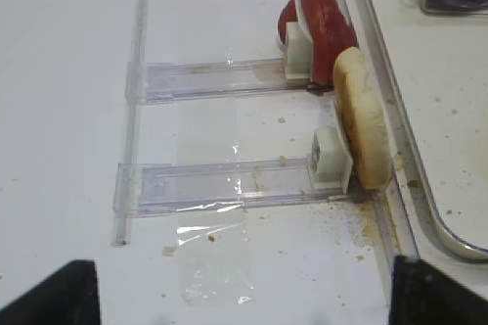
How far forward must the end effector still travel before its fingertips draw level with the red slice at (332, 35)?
Around 24.2 cm
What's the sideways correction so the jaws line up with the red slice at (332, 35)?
6.5 cm to the right
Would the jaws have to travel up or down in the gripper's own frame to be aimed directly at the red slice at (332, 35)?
Up
